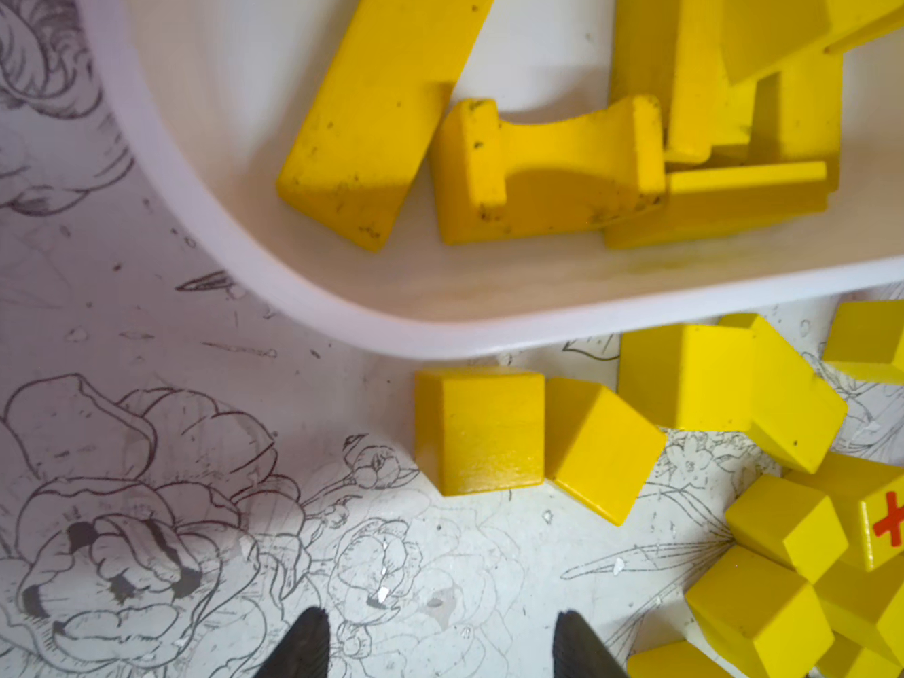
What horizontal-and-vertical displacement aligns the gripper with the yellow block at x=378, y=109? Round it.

Shift 2 centimeters left and 9 centimeters up.

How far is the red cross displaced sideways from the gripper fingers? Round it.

About 16 centimeters right, I think.

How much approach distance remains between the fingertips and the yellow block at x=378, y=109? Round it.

Roughly 7 centimeters.

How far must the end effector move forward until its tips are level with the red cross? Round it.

6 centimeters more.

